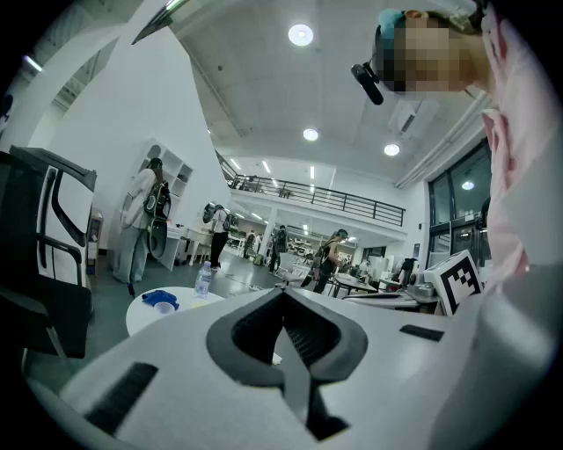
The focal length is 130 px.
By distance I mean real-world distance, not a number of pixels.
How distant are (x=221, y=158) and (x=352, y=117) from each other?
524.1cm

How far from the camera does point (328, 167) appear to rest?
5439 mm

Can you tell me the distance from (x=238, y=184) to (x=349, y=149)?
5327mm

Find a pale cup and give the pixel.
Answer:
[164, 308]

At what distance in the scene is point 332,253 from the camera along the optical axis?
2286 mm

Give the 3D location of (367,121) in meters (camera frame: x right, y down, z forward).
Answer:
(3.120, -3.747, 3.583)

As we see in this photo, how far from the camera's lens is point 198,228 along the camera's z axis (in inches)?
109.40

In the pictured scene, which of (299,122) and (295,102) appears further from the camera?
(299,122)

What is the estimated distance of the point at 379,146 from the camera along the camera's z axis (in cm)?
427.6

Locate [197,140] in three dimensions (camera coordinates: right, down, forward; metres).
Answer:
(-1.654, -1.678, 2.107)

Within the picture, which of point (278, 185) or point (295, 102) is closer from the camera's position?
point (295, 102)

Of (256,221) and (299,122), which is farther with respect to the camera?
(256,221)

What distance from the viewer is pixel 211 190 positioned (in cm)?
297.4

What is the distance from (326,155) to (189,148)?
5135mm

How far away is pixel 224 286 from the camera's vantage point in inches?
83.89

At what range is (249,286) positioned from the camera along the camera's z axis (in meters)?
2.549

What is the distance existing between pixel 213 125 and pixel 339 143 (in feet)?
20.102

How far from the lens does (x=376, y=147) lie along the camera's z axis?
14.338ft
